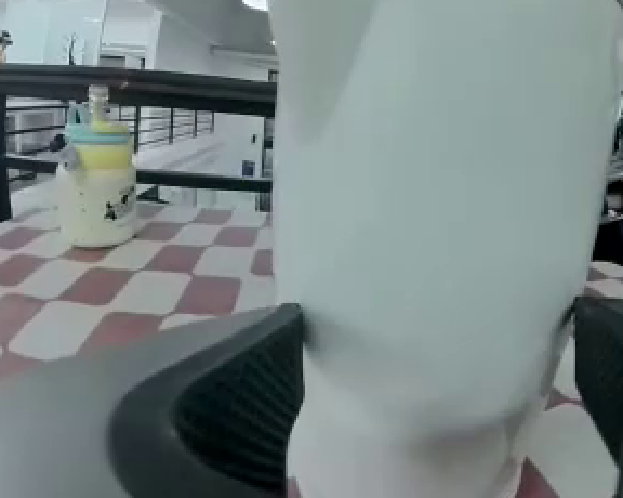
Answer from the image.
Q: Let me know the depth of the spot at <187, 66>. Give it in m.
A: Estimated at 5.64 m.
Q: I'd like the distance from the camera to the spot at <146, 20>. Give it in m.
A: It's about 4.40 m away.
Q: quick q: the spot at <539, 440> under 0.5 m from the cam? (yes/no)
A: Yes.
Q: For this photo, is the spot at <239, 42> or the spot at <152, 94> closer to the camera?
A: That would be the spot at <152, 94>.
Q: Give me the range from the camera to the spot at <215, 133>. Give it in m.
A: Looks like 7.50 m.
